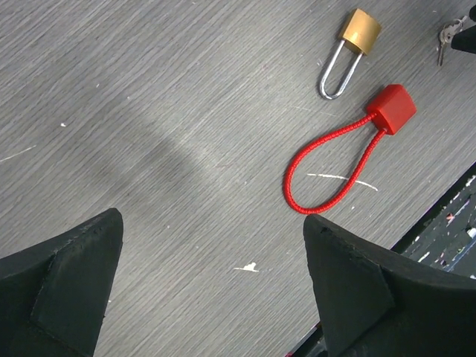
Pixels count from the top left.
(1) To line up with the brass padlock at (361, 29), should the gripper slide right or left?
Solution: right
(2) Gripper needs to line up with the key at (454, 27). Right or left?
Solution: right
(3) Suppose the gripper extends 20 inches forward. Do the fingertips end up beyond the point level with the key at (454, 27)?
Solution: yes
